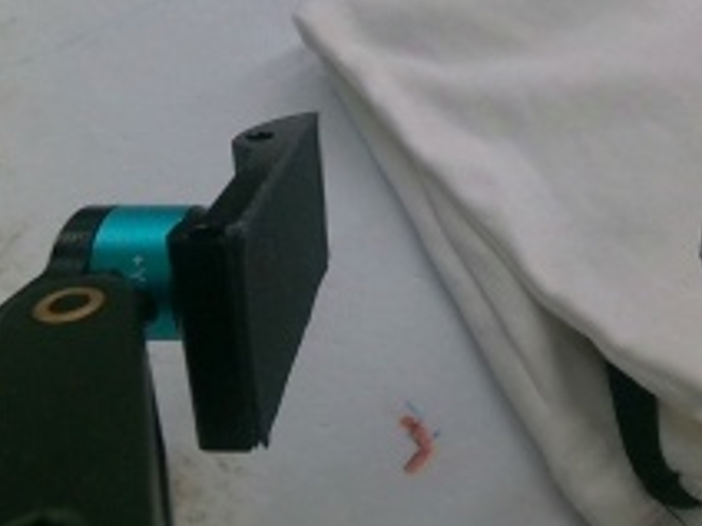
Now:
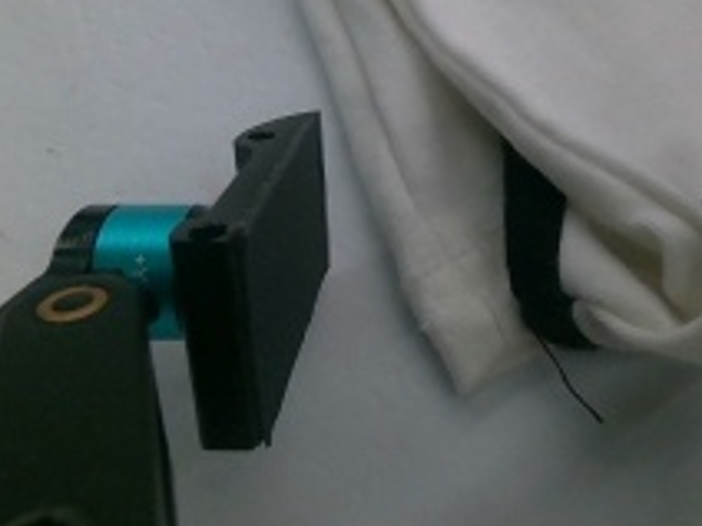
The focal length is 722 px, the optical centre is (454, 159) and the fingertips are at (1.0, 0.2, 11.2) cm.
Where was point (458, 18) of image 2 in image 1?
[550, 254]
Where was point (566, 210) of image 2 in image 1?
[658, 408]
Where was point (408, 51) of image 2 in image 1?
[522, 292]
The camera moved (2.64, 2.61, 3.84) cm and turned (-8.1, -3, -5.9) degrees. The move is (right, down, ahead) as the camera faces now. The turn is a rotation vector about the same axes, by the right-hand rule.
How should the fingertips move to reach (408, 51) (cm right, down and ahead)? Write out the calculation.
In image 1: (522, 292)
Lens distortion: small
With the camera's turn undone = (522, 292) rotated by (8.1, 3, 5.9) degrees = (550, 197)
Disparity in y = 197 - 51 = 146 px
Pixels from centre = 197 - 159 = 38 px
Depth = (focal length · move down - pixels from centre · move ahead) / disparity = (722 · 2.61 - 38 · 3.84) / 146 = (1884.42 - 145.92) / 146 = 1738.5 / 146 = 11.9 cm
Right of the camera = (x - centre x) · depth / focal length = (408 - 454) · 11.9 / 722 = -0.8 cm
Down from the camera = (y - centre y) · depth / focal length = (51 - 159) · 11.9 / 722 = -1.8 cm
From the fingertips = (right, down, depth) - fingertips = (-0.8, -1.8, 11.9) - (1.0, 0.2, 11.2) = (-1.8, -2.0, 0.7) cm
Between the fingers? maybe
